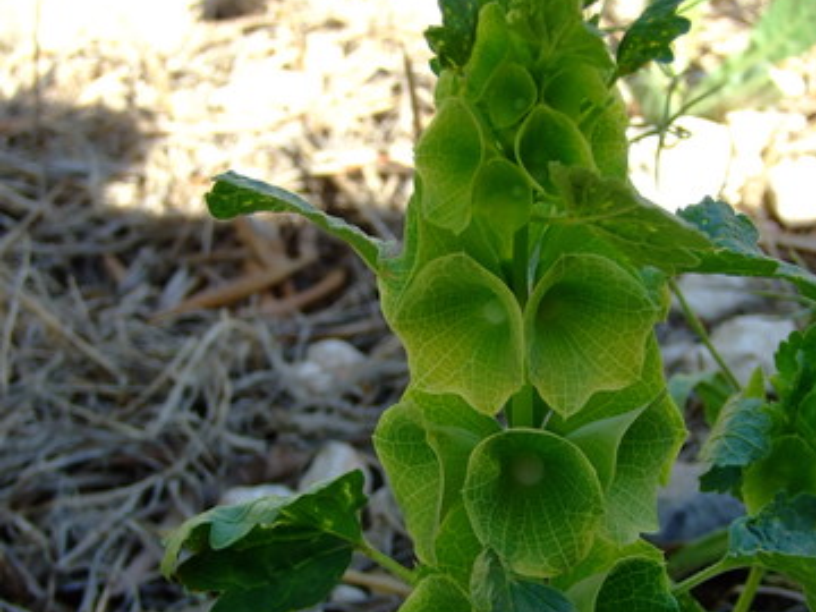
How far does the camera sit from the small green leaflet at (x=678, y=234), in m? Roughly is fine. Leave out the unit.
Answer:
0.36
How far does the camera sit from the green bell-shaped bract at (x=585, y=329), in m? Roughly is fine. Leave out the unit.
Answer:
0.39
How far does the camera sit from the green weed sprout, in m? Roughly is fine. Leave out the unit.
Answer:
0.40
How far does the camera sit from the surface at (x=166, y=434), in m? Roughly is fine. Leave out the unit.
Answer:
0.64
